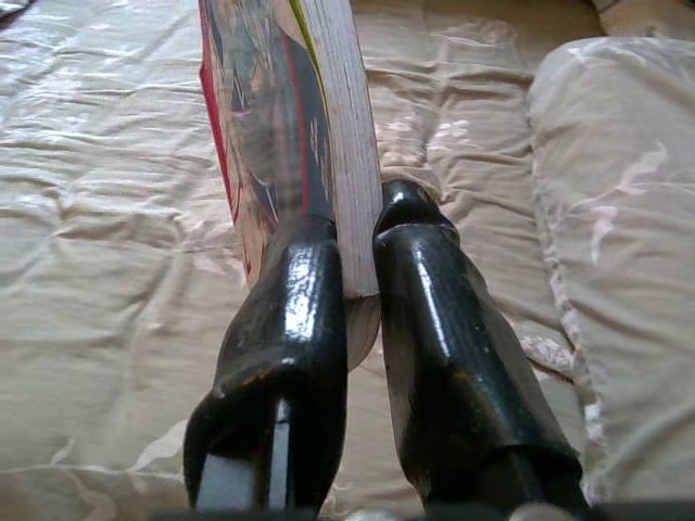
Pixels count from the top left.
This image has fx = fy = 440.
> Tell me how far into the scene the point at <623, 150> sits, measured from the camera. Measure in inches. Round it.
17 in
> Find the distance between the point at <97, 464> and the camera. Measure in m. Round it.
0.34 m
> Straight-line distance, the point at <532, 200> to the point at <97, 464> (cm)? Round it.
51 cm
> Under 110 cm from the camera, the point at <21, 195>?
yes
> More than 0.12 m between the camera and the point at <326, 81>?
no
